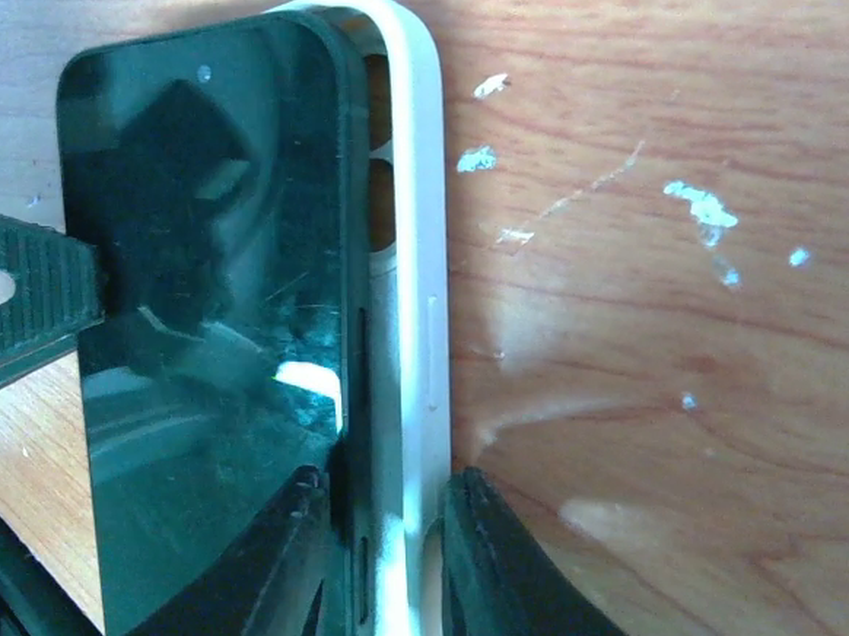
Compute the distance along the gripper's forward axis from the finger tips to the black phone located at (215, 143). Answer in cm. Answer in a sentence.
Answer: The forward offset of the black phone located at (215, 143) from the gripper's fingertips along the gripper's axis is 2.8 centimeters.
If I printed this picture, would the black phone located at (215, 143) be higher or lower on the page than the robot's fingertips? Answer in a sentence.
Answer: In the picture, the black phone located at (215, 143) appears higher than the robot's fingertips.
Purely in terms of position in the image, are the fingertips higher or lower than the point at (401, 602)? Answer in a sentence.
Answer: The fingertips are higher in the image.
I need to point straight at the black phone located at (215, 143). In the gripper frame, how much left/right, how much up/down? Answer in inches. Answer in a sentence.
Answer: It's 1.2 inches to the left and 2.0 inches up in the gripper's frame.
